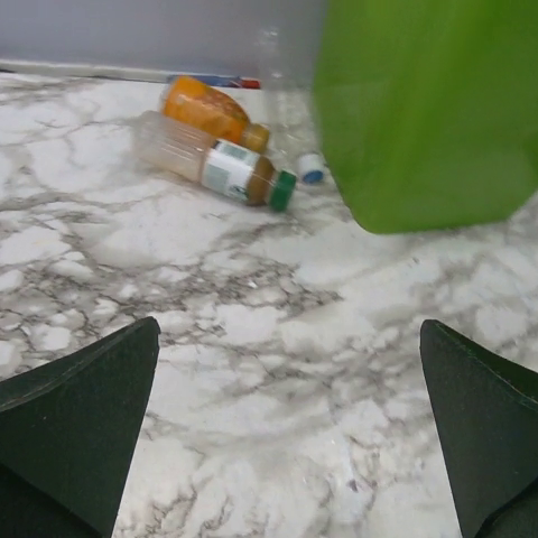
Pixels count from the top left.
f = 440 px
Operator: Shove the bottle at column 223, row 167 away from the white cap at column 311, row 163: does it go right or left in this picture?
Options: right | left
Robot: left
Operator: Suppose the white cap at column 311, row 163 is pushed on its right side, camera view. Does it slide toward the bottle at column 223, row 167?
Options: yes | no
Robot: yes
